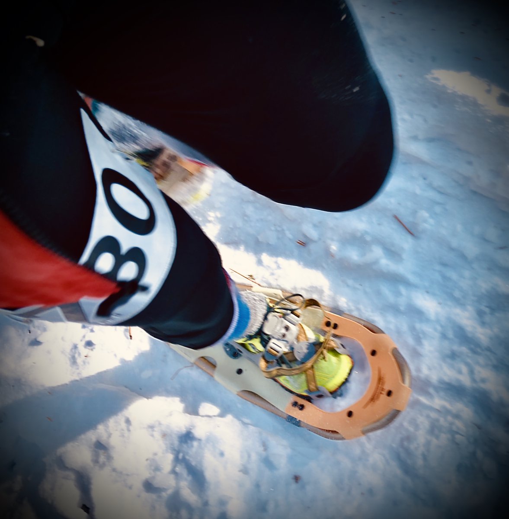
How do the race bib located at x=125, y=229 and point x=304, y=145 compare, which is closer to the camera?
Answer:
the race bib located at x=125, y=229
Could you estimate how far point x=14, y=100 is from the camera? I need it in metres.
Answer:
0.280 m
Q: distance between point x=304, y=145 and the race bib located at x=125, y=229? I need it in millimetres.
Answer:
195 mm
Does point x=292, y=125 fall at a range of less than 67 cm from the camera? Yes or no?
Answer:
yes
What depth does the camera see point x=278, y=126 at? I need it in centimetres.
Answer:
38.5 cm
